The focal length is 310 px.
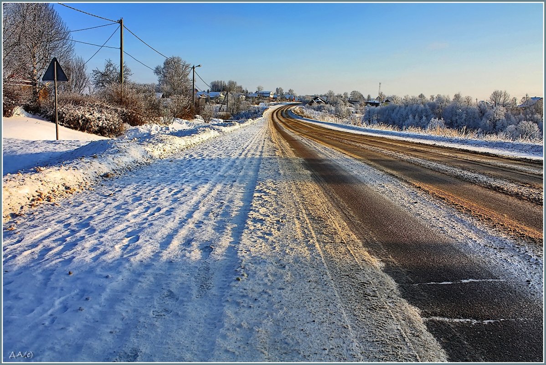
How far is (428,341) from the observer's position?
237cm

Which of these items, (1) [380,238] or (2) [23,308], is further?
(1) [380,238]

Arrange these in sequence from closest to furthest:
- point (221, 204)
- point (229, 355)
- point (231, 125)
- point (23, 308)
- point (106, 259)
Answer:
point (229, 355) < point (23, 308) < point (106, 259) < point (221, 204) < point (231, 125)

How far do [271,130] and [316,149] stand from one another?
1440 centimetres

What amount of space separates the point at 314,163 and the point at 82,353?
8870mm

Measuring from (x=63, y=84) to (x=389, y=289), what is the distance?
3933 centimetres

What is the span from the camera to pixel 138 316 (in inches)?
101

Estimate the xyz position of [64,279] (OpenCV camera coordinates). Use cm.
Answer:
(-205, 95, 306)

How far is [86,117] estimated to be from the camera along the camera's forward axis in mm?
16156

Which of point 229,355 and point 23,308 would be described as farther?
point 23,308

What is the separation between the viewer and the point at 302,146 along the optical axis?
1591cm

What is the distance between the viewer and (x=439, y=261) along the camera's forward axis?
364 centimetres

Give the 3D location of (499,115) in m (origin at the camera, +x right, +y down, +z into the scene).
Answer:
(37.11, -10.99, 50.81)

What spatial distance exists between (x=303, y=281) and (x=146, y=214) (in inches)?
119

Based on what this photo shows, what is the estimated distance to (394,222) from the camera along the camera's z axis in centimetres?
497

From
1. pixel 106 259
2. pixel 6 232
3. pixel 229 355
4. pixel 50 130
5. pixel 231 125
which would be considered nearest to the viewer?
pixel 229 355

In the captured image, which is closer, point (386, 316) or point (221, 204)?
point (386, 316)

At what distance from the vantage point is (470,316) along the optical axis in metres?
2.68

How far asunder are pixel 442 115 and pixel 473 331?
67.7 metres

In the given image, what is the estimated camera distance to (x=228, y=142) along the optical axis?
16641 mm

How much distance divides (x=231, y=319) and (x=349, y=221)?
9.58 ft

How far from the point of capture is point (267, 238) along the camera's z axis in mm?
4203

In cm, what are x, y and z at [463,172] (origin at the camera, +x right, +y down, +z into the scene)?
(556, -28, 905)
